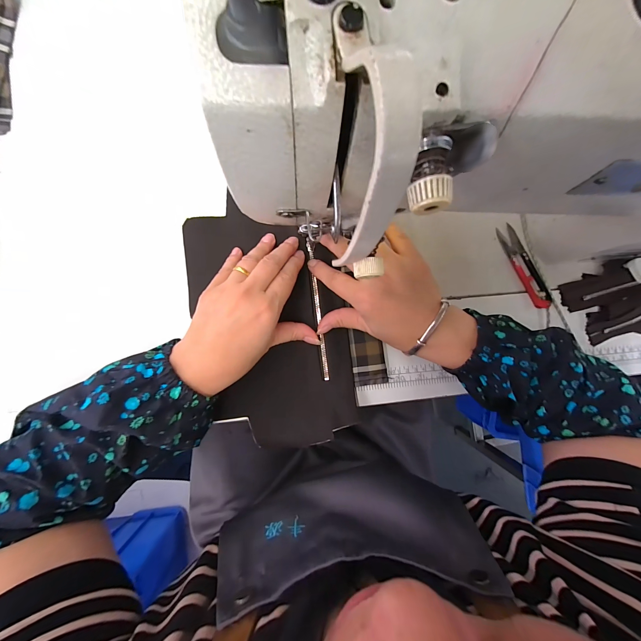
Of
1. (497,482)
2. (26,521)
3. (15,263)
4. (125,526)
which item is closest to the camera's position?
(26,521)

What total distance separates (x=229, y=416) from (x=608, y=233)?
0.411m

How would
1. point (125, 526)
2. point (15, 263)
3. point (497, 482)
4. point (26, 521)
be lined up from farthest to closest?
point (497, 482), point (125, 526), point (15, 263), point (26, 521)

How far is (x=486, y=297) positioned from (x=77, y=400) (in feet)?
1.332

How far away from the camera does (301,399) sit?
0.304 meters

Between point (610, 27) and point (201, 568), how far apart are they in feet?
1.249

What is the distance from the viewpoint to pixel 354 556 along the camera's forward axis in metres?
0.200

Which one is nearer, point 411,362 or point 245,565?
point 245,565

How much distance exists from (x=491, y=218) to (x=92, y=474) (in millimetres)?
464

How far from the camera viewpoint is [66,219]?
342mm

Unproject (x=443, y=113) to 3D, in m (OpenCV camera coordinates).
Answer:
(0.039, -0.066, 0.086)

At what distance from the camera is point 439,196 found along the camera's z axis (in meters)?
0.094

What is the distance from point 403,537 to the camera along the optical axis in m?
0.243

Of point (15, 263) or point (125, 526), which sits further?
point (125, 526)

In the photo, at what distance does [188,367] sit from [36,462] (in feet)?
0.426

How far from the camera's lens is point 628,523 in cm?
20.3

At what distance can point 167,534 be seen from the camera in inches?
21.51

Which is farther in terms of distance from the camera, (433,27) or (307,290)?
(307,290)

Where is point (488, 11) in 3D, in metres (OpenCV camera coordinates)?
(0.052, -0.096, 0.084)

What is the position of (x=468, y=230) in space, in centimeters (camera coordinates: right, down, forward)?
(17.1, -10.4, 31.4)

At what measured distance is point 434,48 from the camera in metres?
0.084

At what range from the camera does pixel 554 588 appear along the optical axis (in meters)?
0.188

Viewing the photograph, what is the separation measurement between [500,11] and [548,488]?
339 mm
